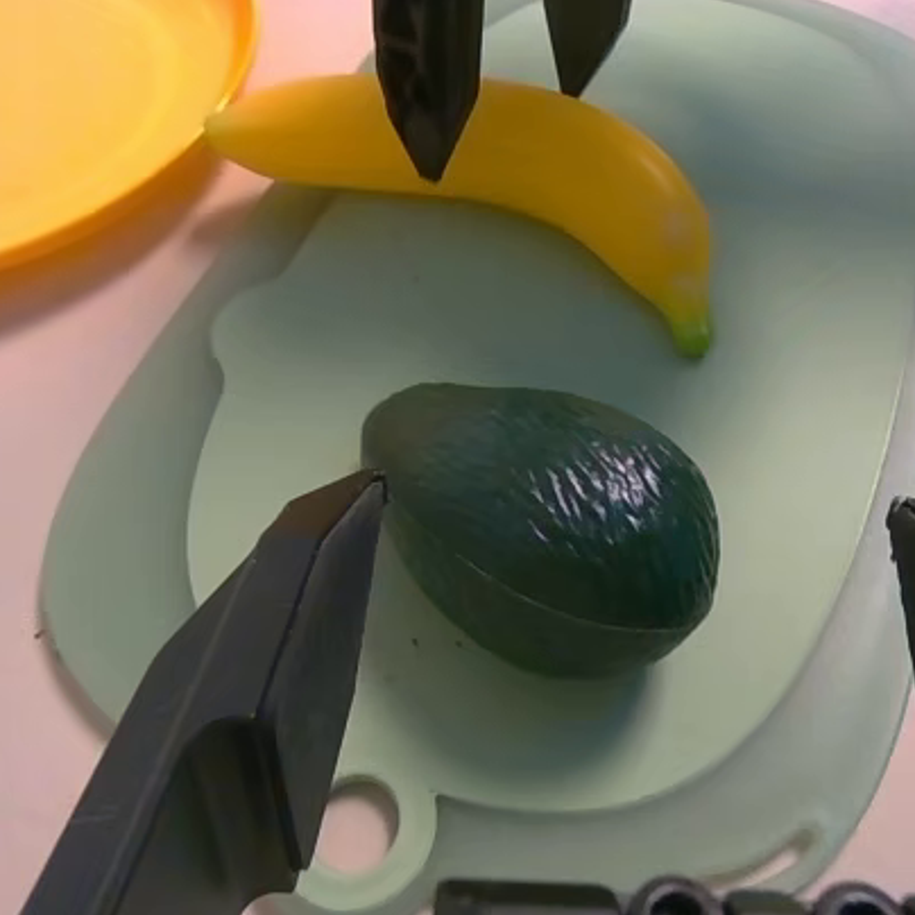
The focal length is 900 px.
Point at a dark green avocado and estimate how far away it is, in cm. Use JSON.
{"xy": [551, 522], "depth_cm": 17.6}
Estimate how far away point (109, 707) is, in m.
0.21
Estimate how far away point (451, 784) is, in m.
0.20
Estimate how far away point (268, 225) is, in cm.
28.9
